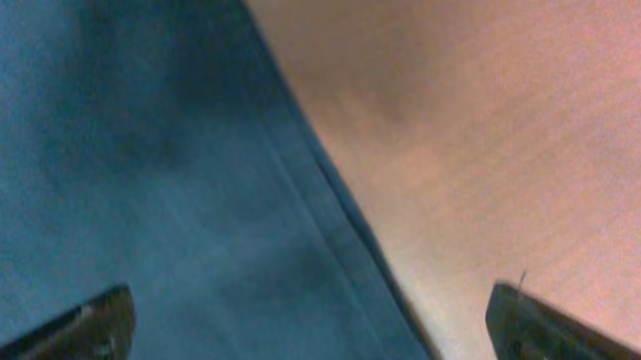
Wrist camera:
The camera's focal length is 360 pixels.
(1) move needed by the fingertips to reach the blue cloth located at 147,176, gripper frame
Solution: 68 mm left, 10 mm up and 66 mm forward to get there.
